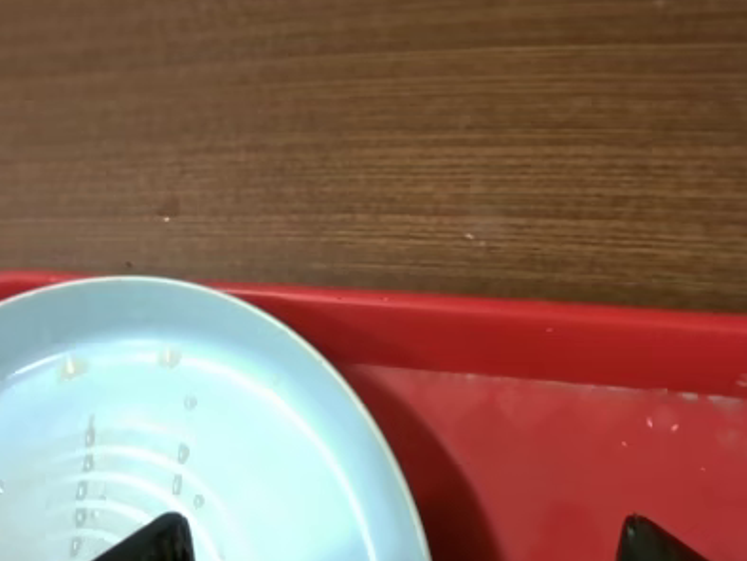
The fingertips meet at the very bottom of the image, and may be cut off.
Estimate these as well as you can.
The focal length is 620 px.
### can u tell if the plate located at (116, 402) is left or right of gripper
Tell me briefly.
left

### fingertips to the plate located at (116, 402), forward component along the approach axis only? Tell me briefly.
71 mm or so.

